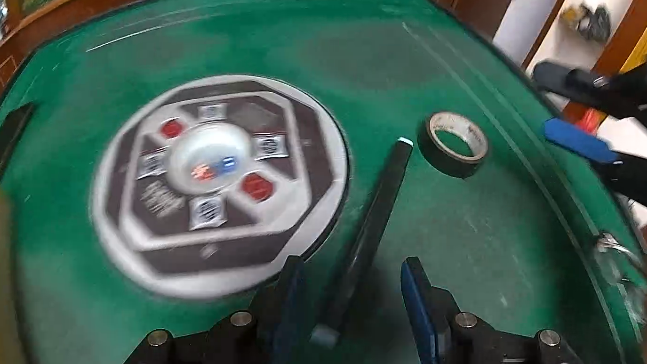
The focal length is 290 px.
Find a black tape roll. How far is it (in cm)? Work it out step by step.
Position in the image: (454, 164)
Opposite edges: (422, 124), (481, 162)
Size in the image = √((481 - 422)² + (162 - 124)²) = 70 px
Real size ≈ 5.3 cm
Depth = focal length · real size / size in the image = 290 · 5.3 / 70 = 22.0 cm
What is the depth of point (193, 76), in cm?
22.9
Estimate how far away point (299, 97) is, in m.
0.231
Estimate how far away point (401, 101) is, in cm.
25.4
